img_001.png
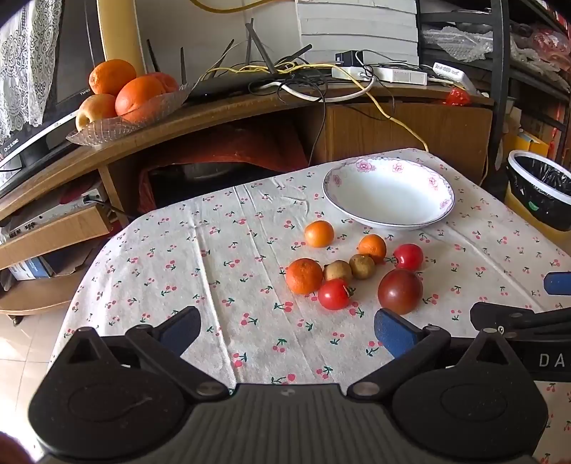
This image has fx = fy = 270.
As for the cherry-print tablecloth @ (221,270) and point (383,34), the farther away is point (383,34).
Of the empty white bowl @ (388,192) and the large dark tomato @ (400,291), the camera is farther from the empty white bowl.
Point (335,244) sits 31.1 cm from the camera.
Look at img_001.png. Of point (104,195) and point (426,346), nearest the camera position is point (426,346).
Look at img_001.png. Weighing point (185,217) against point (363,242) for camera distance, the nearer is point (363,242).
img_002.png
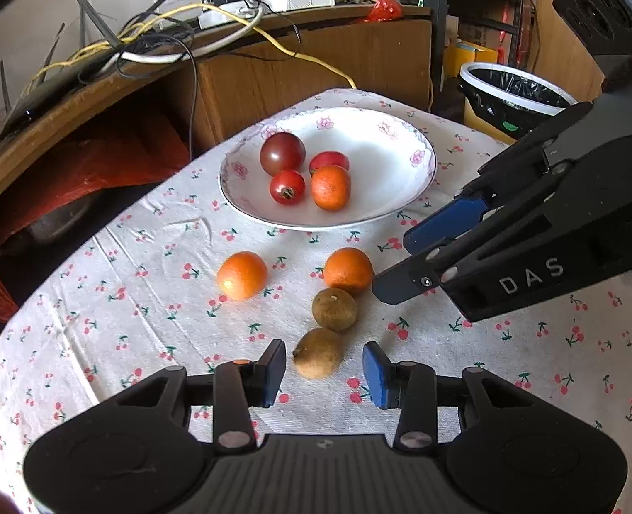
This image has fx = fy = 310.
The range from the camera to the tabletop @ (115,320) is 19.8 cm.
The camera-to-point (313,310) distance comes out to 17.6 cm.
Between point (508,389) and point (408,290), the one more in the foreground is point (508,389).
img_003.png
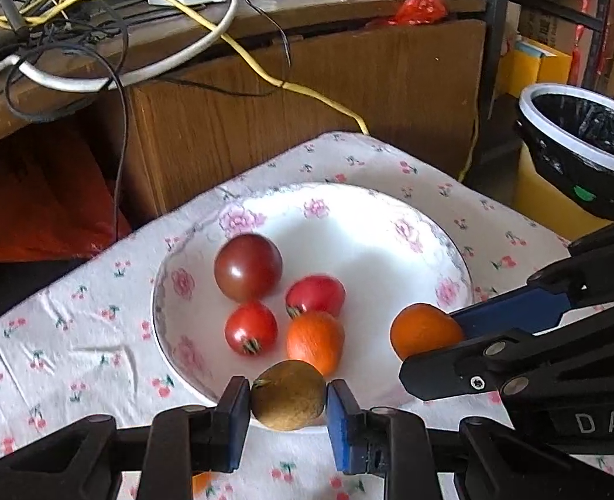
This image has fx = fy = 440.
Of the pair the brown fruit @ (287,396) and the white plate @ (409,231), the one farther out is the white plate.
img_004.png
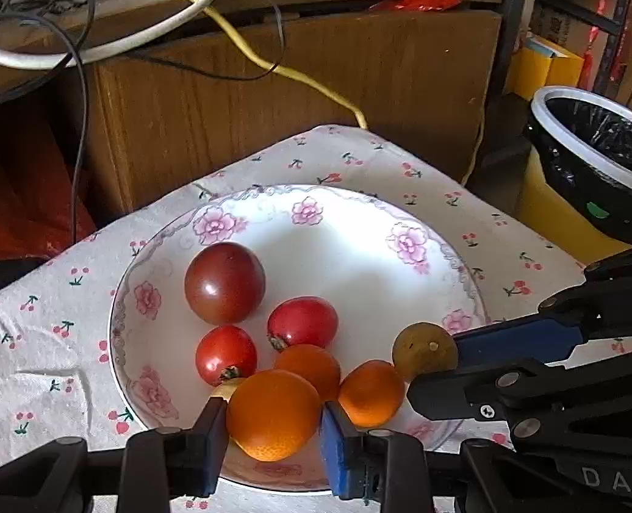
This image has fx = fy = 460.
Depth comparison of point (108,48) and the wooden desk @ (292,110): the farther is the wooden desk @ (292,110).
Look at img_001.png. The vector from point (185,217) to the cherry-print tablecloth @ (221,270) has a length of 13.8 cm.
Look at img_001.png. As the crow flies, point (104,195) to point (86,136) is 13.3 cm.
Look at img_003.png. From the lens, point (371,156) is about 38.5 cm away.
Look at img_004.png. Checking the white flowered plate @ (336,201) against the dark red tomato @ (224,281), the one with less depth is the dark red tomato.
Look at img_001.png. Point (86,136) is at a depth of 29.1 cm.
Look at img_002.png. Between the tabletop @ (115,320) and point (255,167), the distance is 18.2 cm.
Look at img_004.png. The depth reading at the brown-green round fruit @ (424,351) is 16.4 cm.
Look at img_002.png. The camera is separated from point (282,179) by 23.6 cm.
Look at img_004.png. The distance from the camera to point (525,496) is 7.8 cm.
